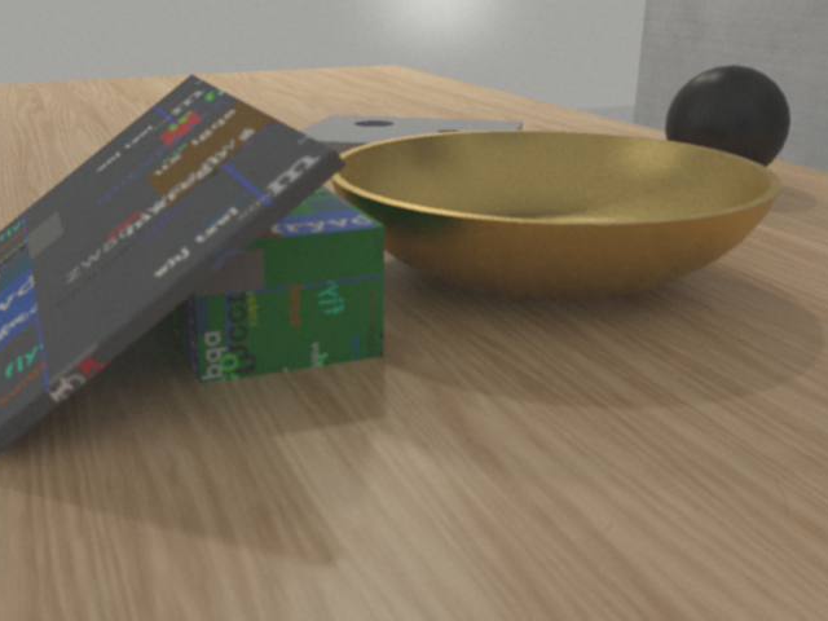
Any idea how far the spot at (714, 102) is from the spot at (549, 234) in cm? 22.5 centimeters.
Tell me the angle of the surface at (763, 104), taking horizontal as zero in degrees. 62 degrees.
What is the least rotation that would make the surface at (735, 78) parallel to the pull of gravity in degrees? 60 degrees.
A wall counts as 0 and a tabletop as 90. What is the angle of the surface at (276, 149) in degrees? 55 degrees.
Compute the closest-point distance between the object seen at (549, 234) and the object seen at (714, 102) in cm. 7.9 centimeters.
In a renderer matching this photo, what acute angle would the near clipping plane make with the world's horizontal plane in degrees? 69 degrees.
